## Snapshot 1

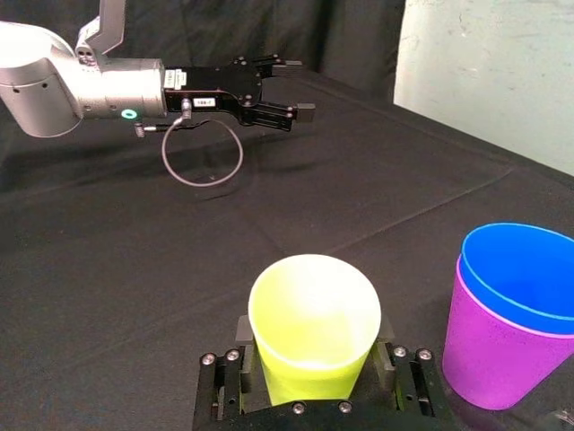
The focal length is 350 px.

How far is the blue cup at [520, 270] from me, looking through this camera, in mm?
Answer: ~196 mm
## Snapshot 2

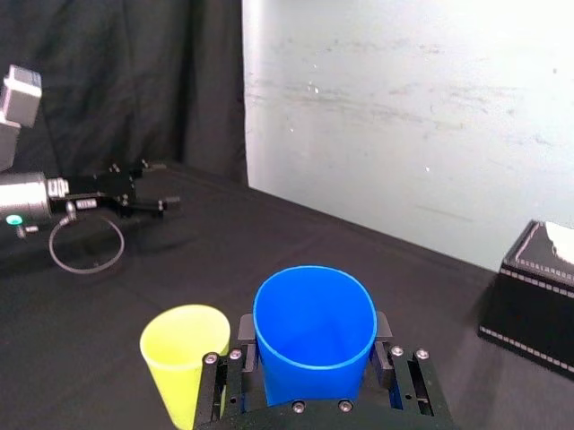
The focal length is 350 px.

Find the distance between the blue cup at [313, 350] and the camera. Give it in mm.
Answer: ~203 mm
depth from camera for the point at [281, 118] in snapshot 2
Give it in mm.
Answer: ~1004 mm
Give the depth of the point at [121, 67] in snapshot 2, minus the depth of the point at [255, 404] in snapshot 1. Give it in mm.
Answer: 585 mm
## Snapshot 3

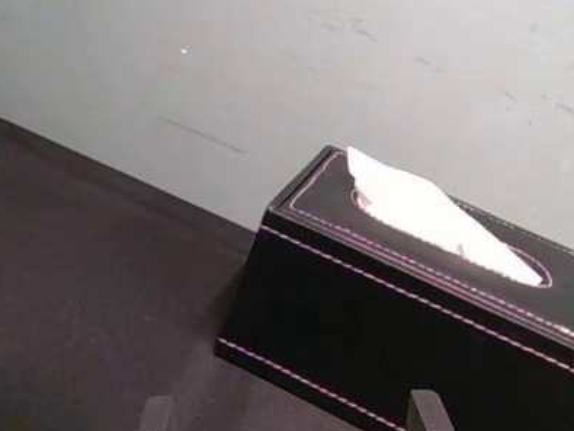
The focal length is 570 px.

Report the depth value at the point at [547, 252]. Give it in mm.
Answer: ~338 mm
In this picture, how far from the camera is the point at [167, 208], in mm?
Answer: ~428 mm
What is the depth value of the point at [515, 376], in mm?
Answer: ~260 mm
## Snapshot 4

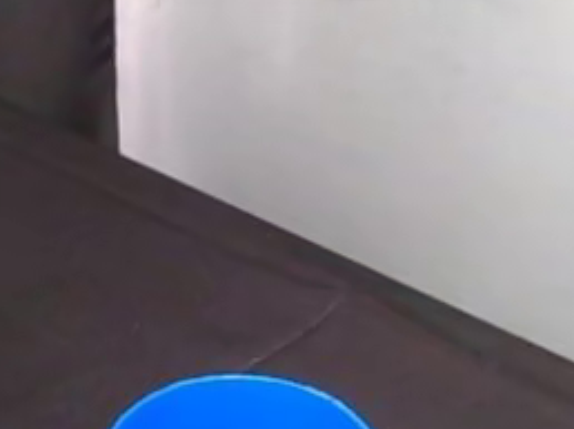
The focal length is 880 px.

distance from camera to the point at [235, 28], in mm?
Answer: ~905 mm
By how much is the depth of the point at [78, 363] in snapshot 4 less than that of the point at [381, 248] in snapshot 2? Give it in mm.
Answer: 118 mm
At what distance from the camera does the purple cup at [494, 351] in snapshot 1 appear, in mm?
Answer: ~165 mm
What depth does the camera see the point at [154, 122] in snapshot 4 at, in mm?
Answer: ~1031 mm
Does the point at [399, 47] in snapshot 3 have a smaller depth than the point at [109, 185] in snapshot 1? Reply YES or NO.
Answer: NO
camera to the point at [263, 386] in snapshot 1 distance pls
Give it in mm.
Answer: ~213 mm
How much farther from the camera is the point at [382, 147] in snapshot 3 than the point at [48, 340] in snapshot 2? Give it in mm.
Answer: 294 mm
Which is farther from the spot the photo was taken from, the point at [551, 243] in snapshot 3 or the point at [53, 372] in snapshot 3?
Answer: the point at [551, 243] in snapshot 3
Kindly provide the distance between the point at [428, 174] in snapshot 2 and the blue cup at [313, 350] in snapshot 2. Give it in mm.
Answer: ~652 mm
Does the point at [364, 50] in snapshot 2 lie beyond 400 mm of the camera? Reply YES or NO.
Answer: YES
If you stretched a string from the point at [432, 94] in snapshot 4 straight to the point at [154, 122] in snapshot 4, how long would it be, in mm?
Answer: ~379 mm
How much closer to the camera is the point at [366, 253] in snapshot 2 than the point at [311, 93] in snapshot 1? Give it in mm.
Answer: 147 mm
